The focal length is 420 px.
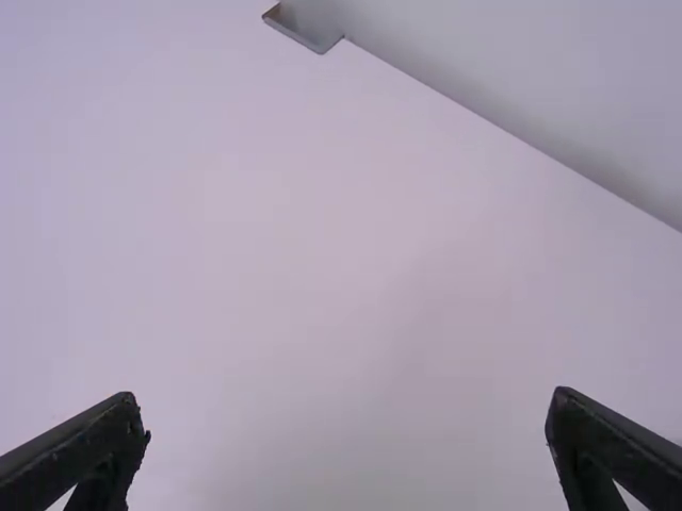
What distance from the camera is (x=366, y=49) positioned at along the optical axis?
370 mm

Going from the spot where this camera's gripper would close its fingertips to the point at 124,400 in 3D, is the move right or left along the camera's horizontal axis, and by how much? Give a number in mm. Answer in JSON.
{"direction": "left", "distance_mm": 48}

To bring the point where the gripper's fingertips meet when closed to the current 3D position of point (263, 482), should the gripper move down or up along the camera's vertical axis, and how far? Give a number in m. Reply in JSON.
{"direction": "down", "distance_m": 0.071}

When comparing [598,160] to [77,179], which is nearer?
[77,179]

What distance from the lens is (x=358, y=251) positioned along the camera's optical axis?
26.0 centimetres

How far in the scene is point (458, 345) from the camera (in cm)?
24.2

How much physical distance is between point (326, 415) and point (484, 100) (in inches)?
10.99

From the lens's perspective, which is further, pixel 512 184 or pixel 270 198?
pixel 512 184

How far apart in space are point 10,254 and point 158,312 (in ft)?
0.292

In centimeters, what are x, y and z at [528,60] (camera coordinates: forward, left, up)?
(30.4, -13.6, 14.7)

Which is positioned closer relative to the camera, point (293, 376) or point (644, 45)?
point (293, 376)

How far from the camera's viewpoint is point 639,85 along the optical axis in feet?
0.909

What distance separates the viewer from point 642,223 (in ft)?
1.002

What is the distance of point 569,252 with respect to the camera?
28.4 centimetres

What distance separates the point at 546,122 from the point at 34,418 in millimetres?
382

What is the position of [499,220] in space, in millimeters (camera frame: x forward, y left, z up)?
(287, -108, 27)

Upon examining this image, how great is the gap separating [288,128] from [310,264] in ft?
0.354

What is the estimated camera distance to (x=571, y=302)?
26.6 cm

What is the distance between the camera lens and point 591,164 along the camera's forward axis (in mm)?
333

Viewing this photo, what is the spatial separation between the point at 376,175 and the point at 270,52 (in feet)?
0.453

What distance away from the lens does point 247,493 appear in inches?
7.65

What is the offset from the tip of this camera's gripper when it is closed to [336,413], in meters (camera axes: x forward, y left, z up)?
(0.121, 0.004, -0.044)

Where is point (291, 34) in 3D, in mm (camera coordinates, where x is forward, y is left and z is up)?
(338, 41, 184)

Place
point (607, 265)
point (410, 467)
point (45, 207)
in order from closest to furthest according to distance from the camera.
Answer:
point (410, 467), point (45, 207), point (607, 265)

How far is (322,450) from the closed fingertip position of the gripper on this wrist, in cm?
12.8

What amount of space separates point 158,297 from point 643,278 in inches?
12.29

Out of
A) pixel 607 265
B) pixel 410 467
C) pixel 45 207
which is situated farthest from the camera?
pixel 607 265
